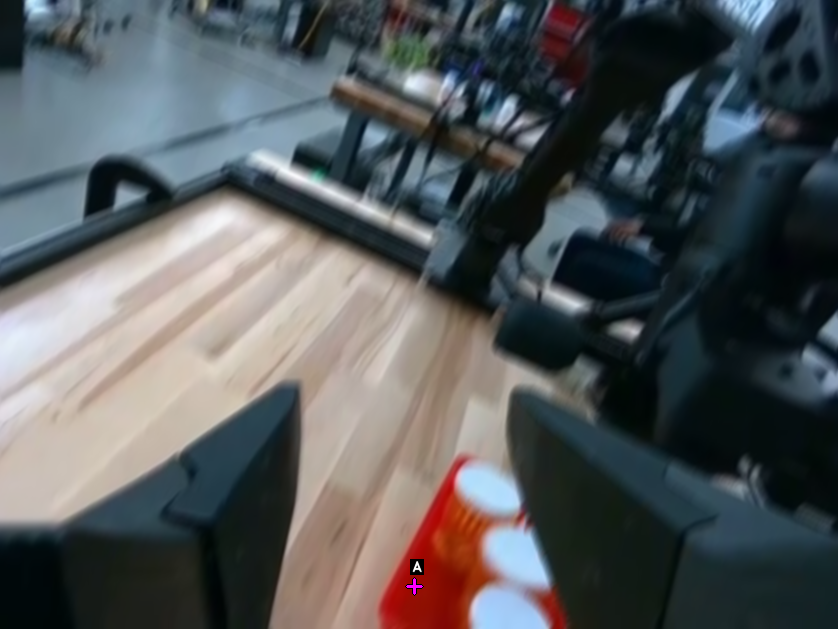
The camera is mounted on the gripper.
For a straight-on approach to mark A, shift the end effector 20 mm to the right and 200 mm down.
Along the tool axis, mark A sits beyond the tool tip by 156 mm.
